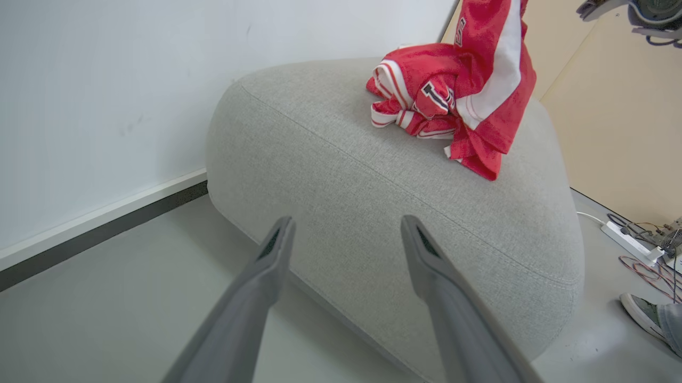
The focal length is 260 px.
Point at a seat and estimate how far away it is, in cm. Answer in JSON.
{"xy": [372, 176], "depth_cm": 29.9}
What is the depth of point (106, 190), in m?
0.424
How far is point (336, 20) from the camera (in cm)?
64.8
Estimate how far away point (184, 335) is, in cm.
39.7
